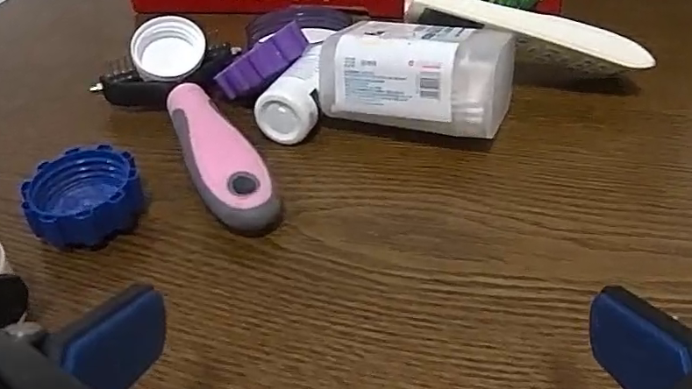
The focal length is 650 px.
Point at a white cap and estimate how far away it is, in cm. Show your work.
Position in the image: (288, 110)
Endpoints: (265, 91), (308, 134)
Apparent span = sqrt((308 - 265)^2 + (134 - 91)^2) = 61 px
Real span ≈ 2.9 cm
Distance = focal length * real span / apparent span = 650 * 2.9 / 61 = 30.9 cm
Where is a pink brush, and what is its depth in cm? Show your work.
Position in the image: (229, 174)
Endpoints: (190, 176), (250, 143)
Apparent span = sqrt((250 - 190)^2 + (176 - 143)^2) = 68 px
Real span ≈ 2.9 cm
Distance = focal length * real span / apparent span = 650 * 2.9 / 68 = 27.7 cm
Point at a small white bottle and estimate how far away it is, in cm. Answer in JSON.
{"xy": [433, 79], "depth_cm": 28.1}
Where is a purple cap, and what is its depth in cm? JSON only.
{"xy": [268, 60], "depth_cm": 32.2}
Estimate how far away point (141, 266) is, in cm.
23.9
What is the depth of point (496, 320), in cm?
21.3
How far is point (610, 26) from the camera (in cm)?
43.9
